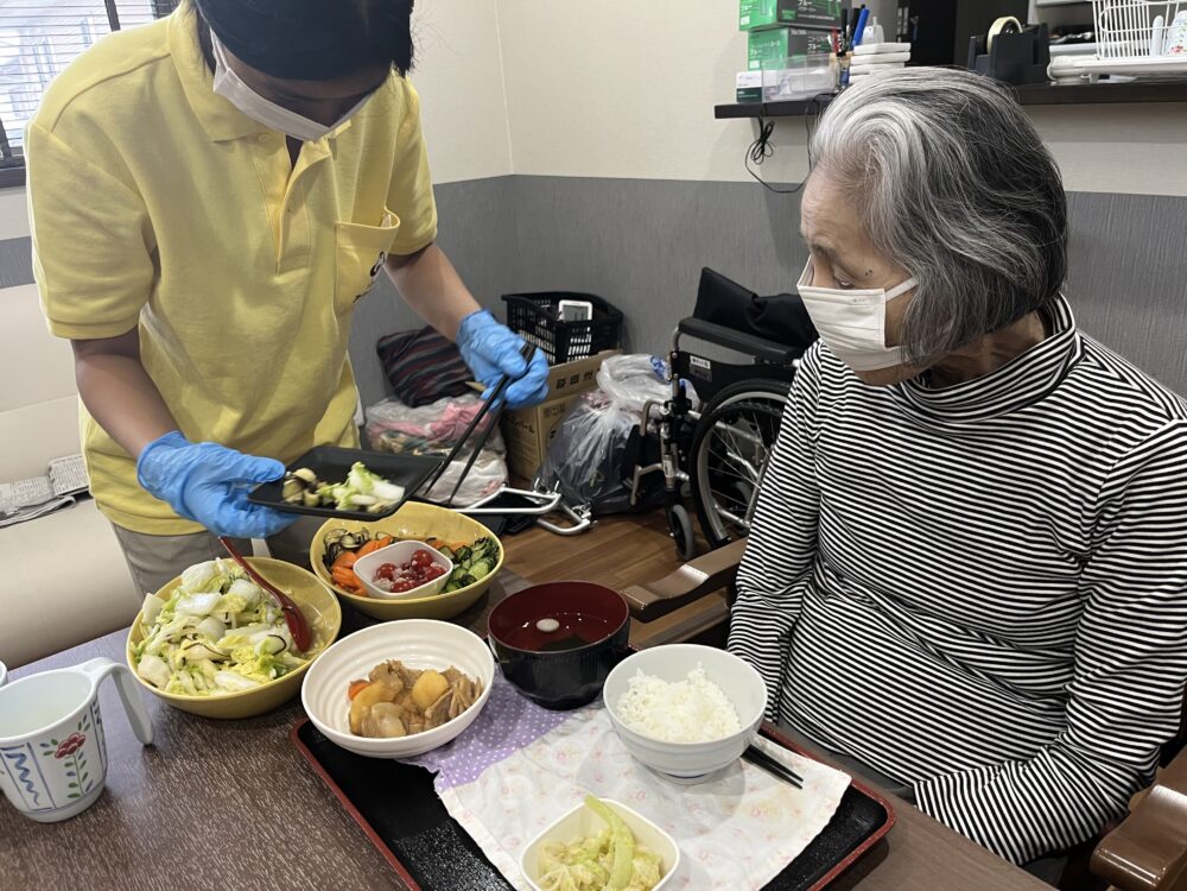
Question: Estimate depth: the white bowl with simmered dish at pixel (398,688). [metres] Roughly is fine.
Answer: 1.07

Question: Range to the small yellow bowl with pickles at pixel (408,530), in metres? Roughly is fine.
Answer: 1.38

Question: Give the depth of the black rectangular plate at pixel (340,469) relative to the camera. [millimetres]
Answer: 1209

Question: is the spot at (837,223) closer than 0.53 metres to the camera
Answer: no

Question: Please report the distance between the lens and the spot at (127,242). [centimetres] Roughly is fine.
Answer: 119

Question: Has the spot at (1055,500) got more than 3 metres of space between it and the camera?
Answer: no

